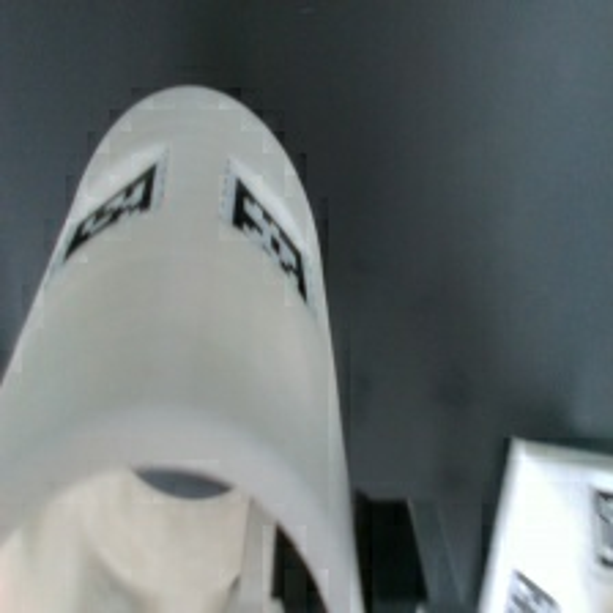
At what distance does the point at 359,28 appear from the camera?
0.17m

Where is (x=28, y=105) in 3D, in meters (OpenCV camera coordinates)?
(-0.111, -0.043, 0.170)

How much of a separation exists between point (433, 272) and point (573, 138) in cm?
6.3

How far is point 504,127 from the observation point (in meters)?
0.18

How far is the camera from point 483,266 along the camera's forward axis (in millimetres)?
188

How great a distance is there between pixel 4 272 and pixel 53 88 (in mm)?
50

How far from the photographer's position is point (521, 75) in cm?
17.3

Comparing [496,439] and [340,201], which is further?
[496,439]

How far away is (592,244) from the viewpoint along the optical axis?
0.19 m

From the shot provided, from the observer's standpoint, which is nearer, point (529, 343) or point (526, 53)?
point (526, 53)

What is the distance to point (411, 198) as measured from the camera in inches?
7.14

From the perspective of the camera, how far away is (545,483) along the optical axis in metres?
0.21

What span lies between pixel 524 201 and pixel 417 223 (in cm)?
4.5

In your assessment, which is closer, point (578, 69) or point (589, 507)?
point (578, 69)

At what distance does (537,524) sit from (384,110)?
135mm

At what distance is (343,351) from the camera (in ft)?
0.63

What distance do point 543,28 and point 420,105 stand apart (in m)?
0.05

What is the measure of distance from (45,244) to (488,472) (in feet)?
0.67

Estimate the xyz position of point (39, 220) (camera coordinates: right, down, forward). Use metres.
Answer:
(-0.111, -0.019, 0.178)

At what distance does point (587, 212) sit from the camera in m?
0.18

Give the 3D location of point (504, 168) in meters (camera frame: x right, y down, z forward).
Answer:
(0.081, -0.031, 0.180)
